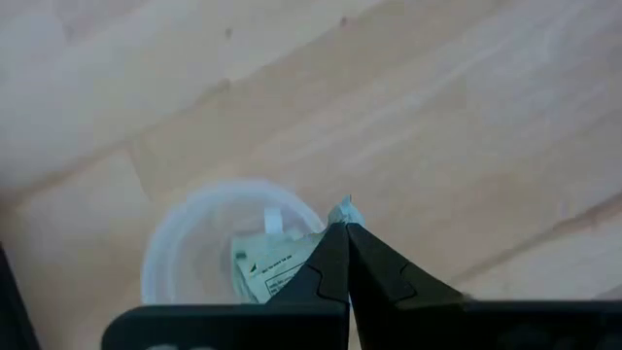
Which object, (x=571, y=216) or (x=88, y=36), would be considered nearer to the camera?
(x=571, y=216)

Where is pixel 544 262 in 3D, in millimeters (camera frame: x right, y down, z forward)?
(147, 54, 198)

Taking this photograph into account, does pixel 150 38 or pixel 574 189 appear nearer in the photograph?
pixel 574 189

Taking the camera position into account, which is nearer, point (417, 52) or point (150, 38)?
point (417, 52)

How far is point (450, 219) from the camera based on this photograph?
0.21 meters

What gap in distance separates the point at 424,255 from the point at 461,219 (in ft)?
0.11

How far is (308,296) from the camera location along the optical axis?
0.197 ft

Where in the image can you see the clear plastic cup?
(194, 242)

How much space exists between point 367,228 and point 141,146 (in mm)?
174

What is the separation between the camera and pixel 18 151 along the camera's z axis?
24.0cm

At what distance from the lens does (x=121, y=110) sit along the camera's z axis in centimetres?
23.5

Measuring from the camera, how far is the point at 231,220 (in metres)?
0.22

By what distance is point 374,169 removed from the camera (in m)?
0.21

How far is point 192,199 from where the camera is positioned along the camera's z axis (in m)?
0.22

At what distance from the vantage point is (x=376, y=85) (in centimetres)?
21.9

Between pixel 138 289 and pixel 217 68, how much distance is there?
16.8 centimetres

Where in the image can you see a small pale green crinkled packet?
[342, 210]

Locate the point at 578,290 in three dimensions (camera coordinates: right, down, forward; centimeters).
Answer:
(16.6, 7.0, 19.5)

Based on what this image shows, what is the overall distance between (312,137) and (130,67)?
0.15 m
